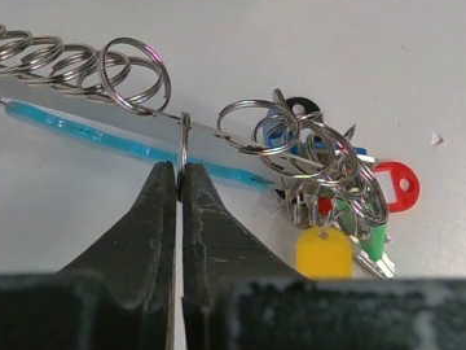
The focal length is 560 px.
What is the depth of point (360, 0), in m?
0.27
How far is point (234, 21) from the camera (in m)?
0.27
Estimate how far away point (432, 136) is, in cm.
25.2
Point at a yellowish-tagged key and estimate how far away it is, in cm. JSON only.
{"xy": [322, 252], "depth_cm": 23.3}
